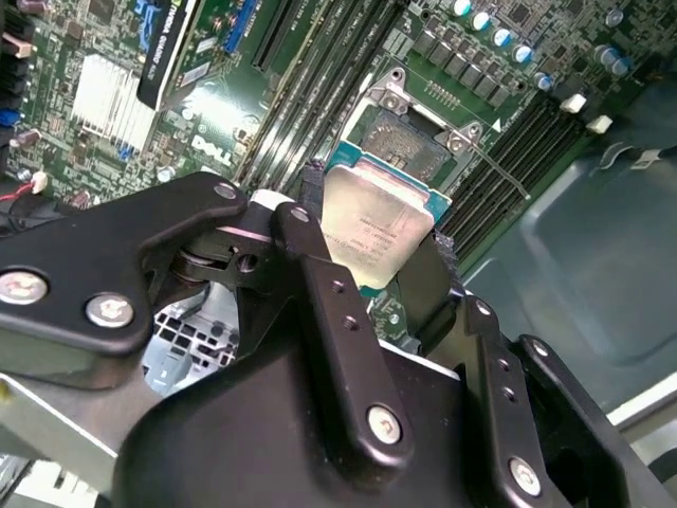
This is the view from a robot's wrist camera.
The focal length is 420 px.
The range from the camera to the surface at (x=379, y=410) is 0.064 m.
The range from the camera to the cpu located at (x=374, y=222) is 0.147 m.
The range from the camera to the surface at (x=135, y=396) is 0.064 m.
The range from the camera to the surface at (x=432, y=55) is 0.223 m.
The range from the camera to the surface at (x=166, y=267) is 0.091 m.
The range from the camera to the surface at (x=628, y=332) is 0.171 m.
